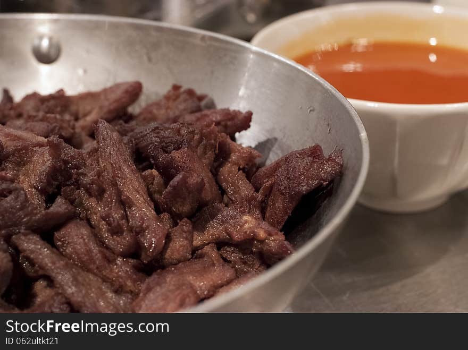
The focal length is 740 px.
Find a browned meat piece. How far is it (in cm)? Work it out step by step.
Pixel: (131, 191)
Endpoints: (100, 121), (157, 254)
Apparent size = √((157 − 100)² + (254 − 121)²) = 145 px
Real size ≈ 6.0 cm
Depth = focal length × real size / apparent size = 740 × 6.0 / 145 = 30.6 cm
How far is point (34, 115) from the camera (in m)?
0.358
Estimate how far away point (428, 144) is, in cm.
36.6
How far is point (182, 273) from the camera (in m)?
0.287
